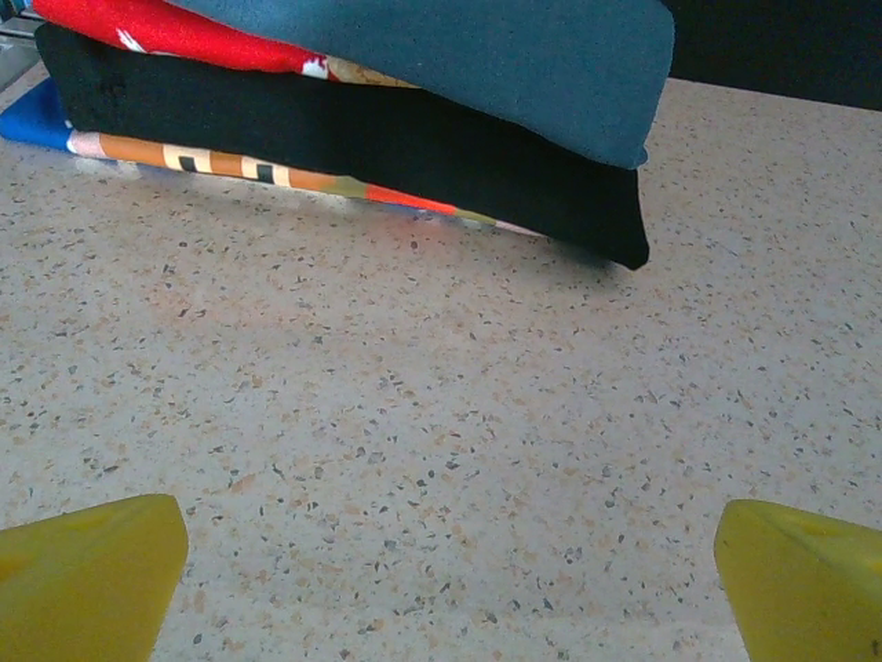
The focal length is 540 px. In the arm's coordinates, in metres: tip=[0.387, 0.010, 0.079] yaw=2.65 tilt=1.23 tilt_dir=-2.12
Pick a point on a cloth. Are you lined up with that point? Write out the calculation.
Cloth: pixel (142, 26)
Where the gripper would land if it went straight down: (406, 632)
Gap right in the picture: about -0.114 m
Gap up in the picture: about 0.169 m
Picture right, in the arm's axes = (cos(yaw), sin(yaw)) = (cos(2.65), sin(2.65)) = (-0.882, 0.472)
Picture up, in the arm's axes = (-sin(yaw), cos(yaw)) = (-0.472, -0.882)
Move = gap right * picture right + gap up * picture up = -0.114 * (-0.882, 0.472) + 0.169 * (-0.472, -0.882) = (0.021, -0.203) m
Target = tip + move = (0.387, 0.010) + (0.021, -0.203) = (0.408, -0.193) m
Length of the move = sqrt(0.021^2 + (-0.203)^2) = 0.204 m
Lined up (within 0.02 m)? 0.204 >= 0.02, so no
